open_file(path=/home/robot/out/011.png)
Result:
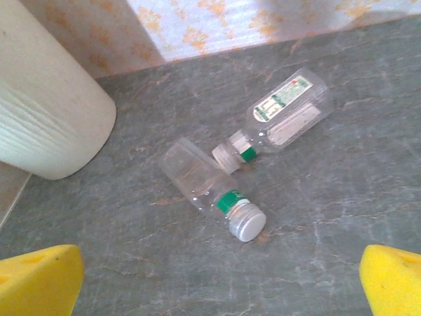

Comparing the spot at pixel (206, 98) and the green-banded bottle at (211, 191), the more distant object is the spot at pixel (206, 98).
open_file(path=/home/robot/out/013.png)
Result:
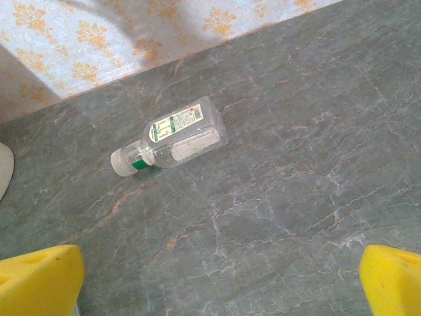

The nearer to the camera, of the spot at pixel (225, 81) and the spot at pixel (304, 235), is the spot at pixel (304, 235).
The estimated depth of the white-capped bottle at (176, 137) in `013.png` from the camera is 0.354 m.
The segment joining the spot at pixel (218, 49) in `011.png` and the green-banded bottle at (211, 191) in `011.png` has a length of 0.334 m.
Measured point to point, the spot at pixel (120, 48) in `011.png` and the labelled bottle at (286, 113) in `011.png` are 0.456 m apart.
